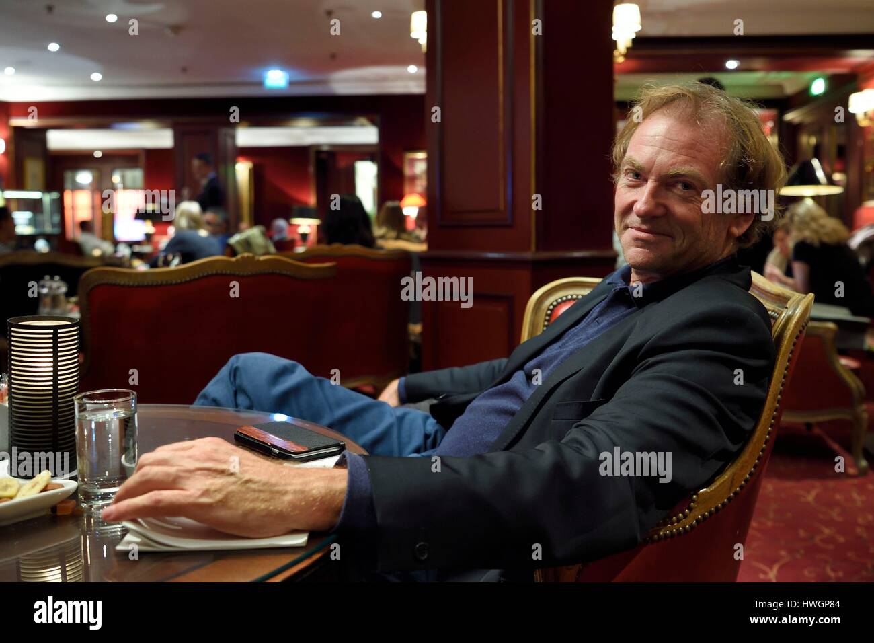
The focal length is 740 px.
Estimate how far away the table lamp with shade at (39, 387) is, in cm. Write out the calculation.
Opposite edges: (34, 315), (34, 475)
True size ≈ 21.9 cm
Size in pixels = 475 - 315 = 160 px
Distance = focal length * true size / size in pixels = 740 * 21.9 / 160 = 101.3 cm
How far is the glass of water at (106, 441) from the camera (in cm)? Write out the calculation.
Opposite edges: (104, 389), (107, 502)
True size ≈ 14.8 cm
Size in pixels = sqrt((107 - 104)^2 + (502 - 389)^2) = 113 px
Distance = focal length * true size / size in pixels = 740 * 14.8 / 113 = 96.9 cm
